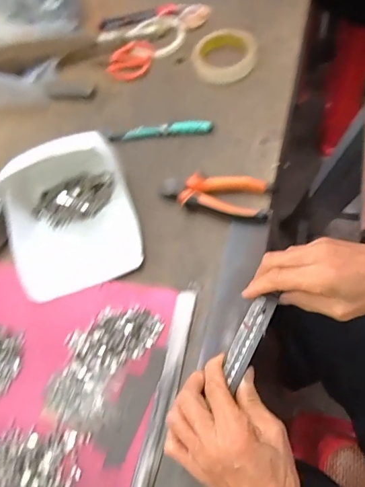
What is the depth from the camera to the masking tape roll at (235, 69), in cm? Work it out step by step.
Opposite edges: (191, 56), (257, 56)
True span across the line of sight ≈ 10.5 cm
Span in pixels = 257 - 191 = 66 px
Focal length ≈ 400 px
Depth = focal length × true span / span in pixels = 400 × 10.5 / 66 = 63.6 cm
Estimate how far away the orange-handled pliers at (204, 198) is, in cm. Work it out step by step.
Opposite edges: (160, 194), (269, 212)
True span across the line of sight ≈ 14.2 cm
Span in pixels = √((269 - 160)² + (212 - 194)²) = 110 px
Depth = focal length × true span / span in pixels = 400 × 14.2 / 110 = 51.6 cm
